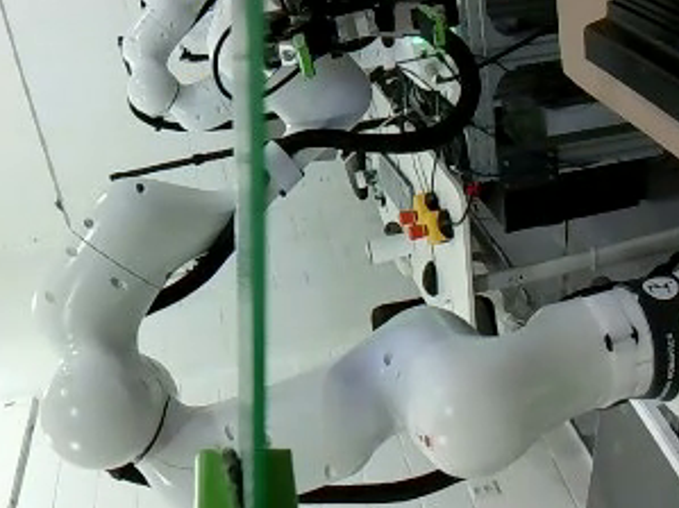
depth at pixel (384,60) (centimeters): 181
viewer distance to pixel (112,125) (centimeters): 502
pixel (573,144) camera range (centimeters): 203
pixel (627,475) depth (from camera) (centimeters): 106
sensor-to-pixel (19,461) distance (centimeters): 364
